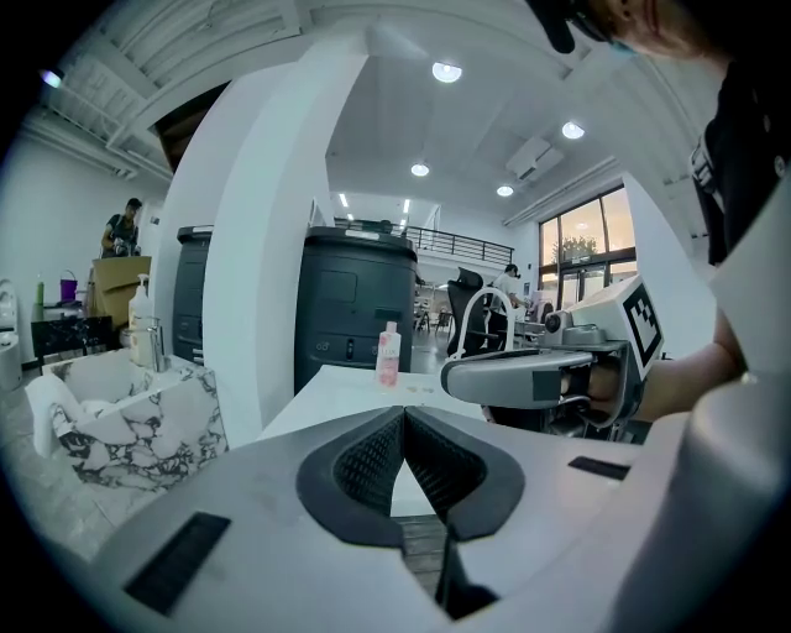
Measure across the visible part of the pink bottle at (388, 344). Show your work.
True size: about 20.7 cm
Endpoints: (385, 386), (391, 322)
Size in the image = sqrt((391 - 385)^2 + (386 - 322)^2) = 64 px
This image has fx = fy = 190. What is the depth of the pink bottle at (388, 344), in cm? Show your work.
Distance from the camera = focal length * true size / size in the image = 190 * 20.7 / 64 = 61.5 cm
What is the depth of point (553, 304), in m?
4.848
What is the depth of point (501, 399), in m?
0.107
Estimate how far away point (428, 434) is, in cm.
8.4
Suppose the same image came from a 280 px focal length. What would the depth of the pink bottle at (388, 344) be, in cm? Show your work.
Distance from the camera = focal length * true size / size in the image = 280 * 20.7 / 64 = 90.6 cm
